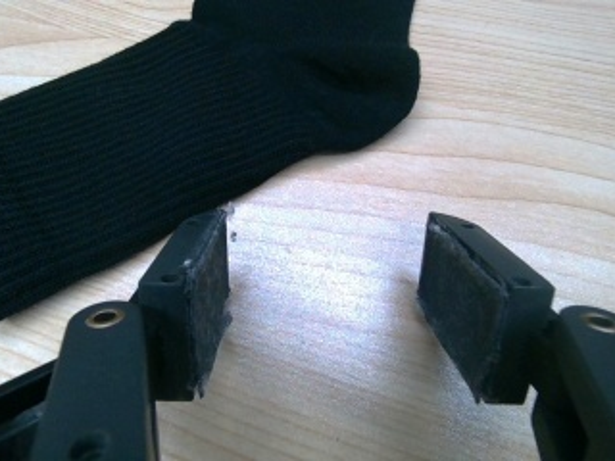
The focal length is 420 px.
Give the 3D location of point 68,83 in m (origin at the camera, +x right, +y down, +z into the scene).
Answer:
(-0.081, -0.049, 0.136)

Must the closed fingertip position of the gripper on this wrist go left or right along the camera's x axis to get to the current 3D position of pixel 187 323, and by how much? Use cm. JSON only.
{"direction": "left", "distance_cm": 2.4}

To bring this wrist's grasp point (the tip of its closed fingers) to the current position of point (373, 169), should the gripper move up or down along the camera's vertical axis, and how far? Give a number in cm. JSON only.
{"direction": "up", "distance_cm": 2.7}

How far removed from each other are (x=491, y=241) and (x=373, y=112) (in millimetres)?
68

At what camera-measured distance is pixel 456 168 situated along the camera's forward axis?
0.13 metres

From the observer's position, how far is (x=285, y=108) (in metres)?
0.14

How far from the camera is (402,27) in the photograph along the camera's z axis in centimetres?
16.1

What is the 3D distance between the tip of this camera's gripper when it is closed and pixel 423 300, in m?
0.03

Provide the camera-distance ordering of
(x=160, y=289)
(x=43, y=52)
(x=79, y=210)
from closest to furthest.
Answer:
1. (x=160, y=289)
2. (x=79, y=210)
3. (x=43, y=52)

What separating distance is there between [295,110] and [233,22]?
0.05 m

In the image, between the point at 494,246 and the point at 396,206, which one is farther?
the point at 396,206

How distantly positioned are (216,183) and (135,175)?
24mm

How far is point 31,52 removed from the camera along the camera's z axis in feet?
0.49

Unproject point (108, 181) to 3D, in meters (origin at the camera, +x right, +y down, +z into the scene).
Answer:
(-0.058, -0.014, 0.119)

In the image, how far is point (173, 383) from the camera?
70 millimetres

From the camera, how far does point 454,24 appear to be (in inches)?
6.45

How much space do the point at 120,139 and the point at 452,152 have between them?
0.10m

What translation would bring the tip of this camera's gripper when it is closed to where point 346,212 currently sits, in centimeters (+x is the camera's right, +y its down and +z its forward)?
(0.7, -1.4, 0.6)

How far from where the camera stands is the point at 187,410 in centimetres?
9.1

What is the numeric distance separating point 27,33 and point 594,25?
0.22 metres

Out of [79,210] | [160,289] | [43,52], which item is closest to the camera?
[160,289]

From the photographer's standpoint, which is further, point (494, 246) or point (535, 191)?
point (535, 191)

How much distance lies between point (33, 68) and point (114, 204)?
0.07 m

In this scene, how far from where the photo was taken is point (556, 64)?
15.4cm

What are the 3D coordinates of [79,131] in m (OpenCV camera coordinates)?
(-0.071, -0.031, 0.127)

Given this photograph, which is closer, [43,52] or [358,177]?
[358,177]

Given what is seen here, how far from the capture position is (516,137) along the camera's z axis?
0.14 m
